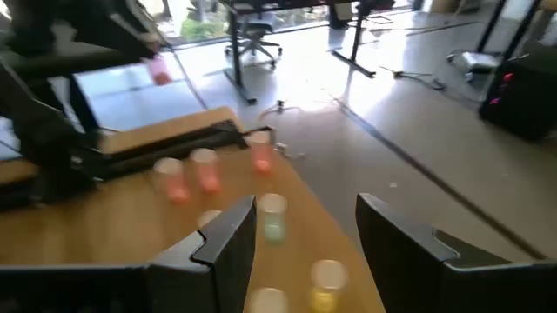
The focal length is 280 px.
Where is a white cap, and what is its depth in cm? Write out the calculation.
Position in the image: (329, 276)
Edges: (312, 274), (346, 274)
Size in the image = 346 - 312 = 34 px
Real size ≈ 3.0 cm
Depth = focal length × real size / size in the image = 280 × 3.0 / 34 = 24.7 cm
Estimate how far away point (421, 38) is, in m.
3.842
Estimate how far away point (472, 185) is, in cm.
177.2
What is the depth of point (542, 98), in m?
2.001
